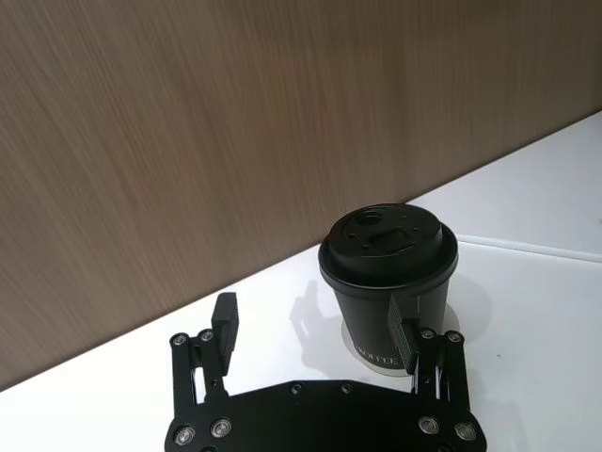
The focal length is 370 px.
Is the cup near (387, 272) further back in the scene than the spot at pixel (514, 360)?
no
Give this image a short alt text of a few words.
Gripper beside a black lidded cup
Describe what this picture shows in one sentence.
A black gripper with two fingers is positioned at a dark lidded cup standing on a white surface in front of a brown wood-grain panel.
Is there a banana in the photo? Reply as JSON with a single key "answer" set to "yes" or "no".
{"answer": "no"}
